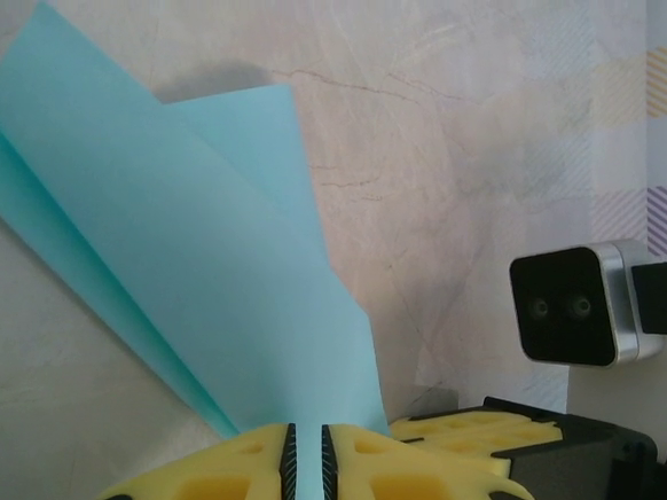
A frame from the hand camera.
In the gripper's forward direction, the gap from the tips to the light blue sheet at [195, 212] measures 0.024 metres.
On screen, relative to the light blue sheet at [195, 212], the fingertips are lower.
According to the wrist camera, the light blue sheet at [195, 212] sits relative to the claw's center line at 0.043 metres up.
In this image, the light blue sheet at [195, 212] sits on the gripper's left.
